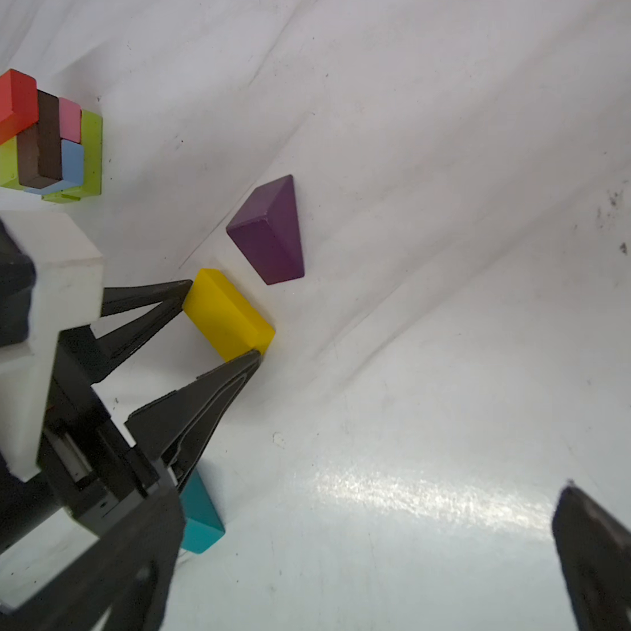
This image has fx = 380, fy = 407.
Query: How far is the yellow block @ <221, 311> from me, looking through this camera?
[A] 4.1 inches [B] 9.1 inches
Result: B
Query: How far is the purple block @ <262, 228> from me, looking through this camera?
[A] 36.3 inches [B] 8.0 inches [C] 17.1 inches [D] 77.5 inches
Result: B
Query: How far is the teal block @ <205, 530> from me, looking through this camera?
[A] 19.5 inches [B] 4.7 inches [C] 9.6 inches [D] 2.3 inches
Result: C
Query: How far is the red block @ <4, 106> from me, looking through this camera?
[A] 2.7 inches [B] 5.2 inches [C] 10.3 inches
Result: C
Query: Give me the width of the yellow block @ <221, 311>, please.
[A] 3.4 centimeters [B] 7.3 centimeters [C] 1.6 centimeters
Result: A
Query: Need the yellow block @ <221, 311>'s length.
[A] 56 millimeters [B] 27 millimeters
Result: A
